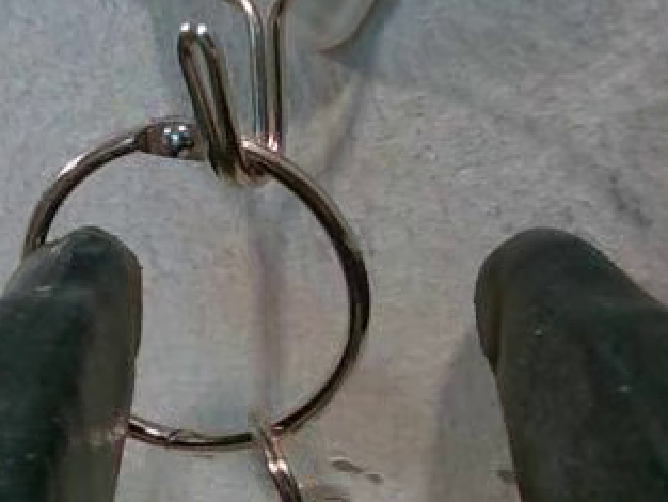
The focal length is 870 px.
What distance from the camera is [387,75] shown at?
0.108m

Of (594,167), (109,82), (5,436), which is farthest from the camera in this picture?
(109,82)

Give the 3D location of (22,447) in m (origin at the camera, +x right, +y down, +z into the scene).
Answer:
(-0.022, 0.014, 0.060)

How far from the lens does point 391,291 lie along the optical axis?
0.410 ft

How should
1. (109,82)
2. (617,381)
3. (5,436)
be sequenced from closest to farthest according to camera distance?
(5,436), (617,381), (109,82)

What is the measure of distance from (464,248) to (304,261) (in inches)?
1.00

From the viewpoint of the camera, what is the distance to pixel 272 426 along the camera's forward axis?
0.502ft

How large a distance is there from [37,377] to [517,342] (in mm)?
61

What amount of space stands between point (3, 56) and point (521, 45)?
0.081 metres

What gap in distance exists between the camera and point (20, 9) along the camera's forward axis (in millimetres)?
125

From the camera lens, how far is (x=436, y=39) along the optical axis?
0.103m

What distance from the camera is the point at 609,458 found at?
0.077 m

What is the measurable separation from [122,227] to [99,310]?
0.062m

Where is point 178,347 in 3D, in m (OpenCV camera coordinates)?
(-0.028, 0.017, 0.152)

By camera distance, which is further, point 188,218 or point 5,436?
point 188,218

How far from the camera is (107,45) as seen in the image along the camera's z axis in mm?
122

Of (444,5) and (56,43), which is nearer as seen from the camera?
(444,5)

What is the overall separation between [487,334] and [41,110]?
3.03 inches

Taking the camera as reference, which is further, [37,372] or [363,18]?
[363,18]

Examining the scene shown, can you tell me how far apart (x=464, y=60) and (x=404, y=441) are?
65 mm

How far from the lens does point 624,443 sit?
74mm

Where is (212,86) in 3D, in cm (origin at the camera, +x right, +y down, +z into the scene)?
(-1.5, -2.1, 10.6)

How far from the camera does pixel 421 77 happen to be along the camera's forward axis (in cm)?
10.6
